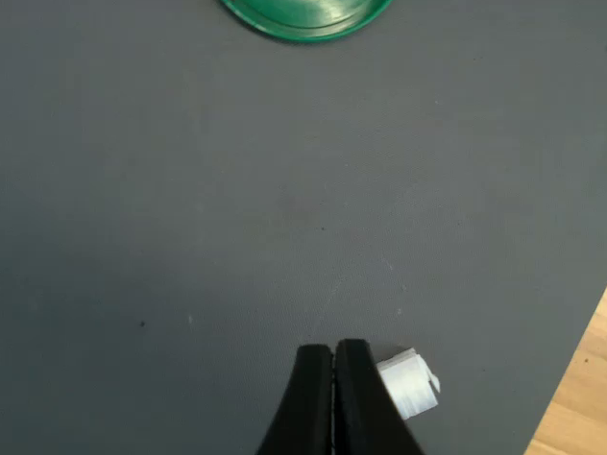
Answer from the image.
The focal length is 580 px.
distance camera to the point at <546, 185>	26.1 cm
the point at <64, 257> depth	23.7 cm
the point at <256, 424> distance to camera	25.3 cm
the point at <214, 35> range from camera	23.8 cm
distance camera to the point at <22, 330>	23.7 cm
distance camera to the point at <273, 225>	24.6 cm
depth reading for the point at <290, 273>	24.9 cm
